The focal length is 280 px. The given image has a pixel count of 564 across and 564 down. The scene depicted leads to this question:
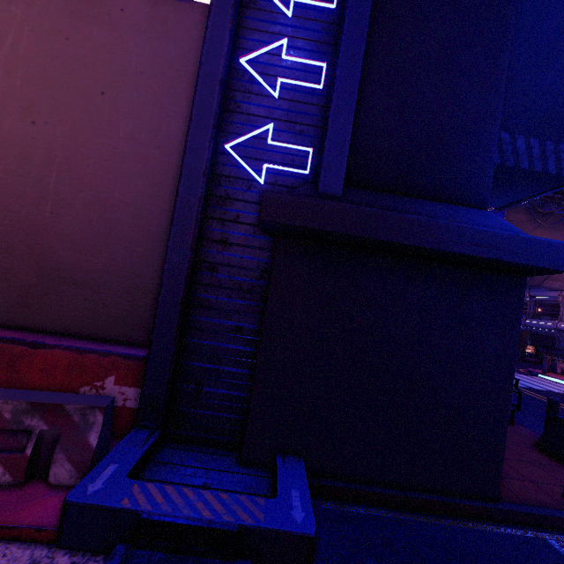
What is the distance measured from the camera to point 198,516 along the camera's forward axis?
109 inches

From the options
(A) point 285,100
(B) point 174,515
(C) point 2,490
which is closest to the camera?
(B) point 174,515

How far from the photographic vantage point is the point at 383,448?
13.6ft

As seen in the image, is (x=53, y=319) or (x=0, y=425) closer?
(x=0, y=425)

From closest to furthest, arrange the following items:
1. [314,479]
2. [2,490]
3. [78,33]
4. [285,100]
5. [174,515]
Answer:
[174,515], [2,490], [314,479], [285,100], [78,33]

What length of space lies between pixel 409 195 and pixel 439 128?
1263 mm

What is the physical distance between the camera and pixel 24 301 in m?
4.81

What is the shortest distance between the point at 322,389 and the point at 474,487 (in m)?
2.68

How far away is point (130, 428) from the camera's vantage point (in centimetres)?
436

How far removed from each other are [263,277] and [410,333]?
2.40 m

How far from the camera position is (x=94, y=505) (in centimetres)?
272

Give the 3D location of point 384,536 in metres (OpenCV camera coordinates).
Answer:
(1.26, 3.11, 3.46)

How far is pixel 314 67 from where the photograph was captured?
468 cm

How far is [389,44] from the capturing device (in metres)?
4.79

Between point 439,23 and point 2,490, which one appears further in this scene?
point 439,23

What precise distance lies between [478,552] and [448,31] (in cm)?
774

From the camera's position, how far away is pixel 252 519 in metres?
2.84

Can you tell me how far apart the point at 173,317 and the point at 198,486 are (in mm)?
2215

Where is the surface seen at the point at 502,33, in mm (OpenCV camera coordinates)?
(3816, -4304, 4875)

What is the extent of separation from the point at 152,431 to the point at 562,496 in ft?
21.6

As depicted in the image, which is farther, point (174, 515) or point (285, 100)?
point (285, 100)

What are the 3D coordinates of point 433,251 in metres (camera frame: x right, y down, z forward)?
(2.14, -0.43, 4.00)

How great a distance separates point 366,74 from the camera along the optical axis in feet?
15.6
